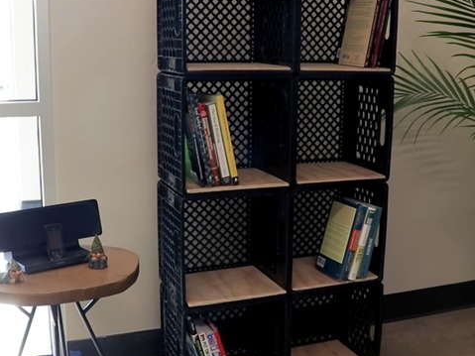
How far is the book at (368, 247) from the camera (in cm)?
267.6
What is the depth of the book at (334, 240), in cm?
272.6
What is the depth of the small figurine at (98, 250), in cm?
225.8
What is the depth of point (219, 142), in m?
2.406
